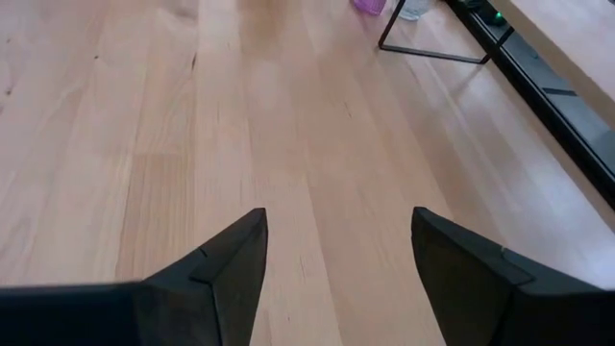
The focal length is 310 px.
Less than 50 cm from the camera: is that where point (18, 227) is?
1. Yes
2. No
1

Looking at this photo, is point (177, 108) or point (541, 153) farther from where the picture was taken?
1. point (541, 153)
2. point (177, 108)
1

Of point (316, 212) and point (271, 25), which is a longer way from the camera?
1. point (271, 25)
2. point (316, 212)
1

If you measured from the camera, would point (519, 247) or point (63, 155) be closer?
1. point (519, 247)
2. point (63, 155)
2

